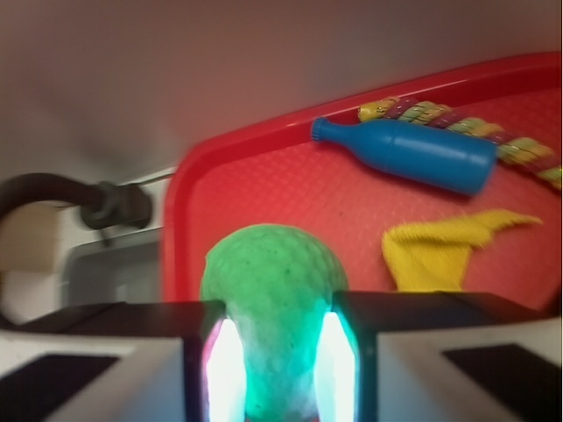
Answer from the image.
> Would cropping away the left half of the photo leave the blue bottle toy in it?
Yes.
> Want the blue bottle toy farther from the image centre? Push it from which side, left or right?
Left.
